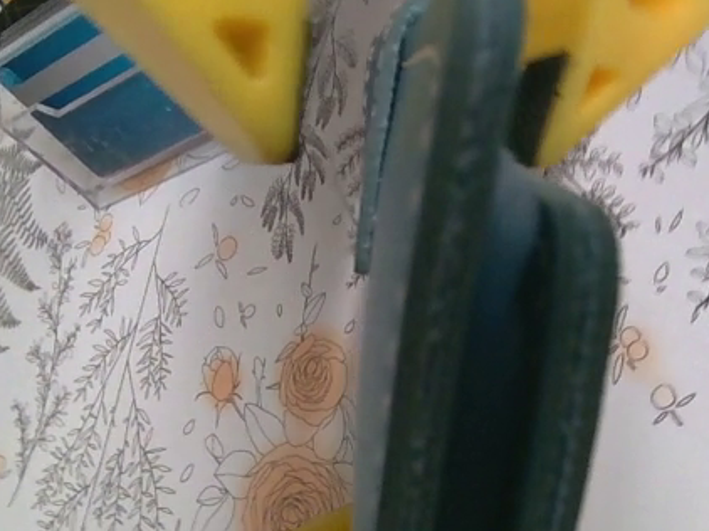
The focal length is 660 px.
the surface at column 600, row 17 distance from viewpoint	7.8 centimeters.
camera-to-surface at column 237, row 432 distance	21.9 centimeters.
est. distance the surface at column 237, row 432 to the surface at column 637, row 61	17.5 centimeters.
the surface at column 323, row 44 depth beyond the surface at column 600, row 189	7.6 centimeters.
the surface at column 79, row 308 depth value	28.5 centimeters.
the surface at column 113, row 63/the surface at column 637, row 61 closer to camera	The surface at column 637, row 61.
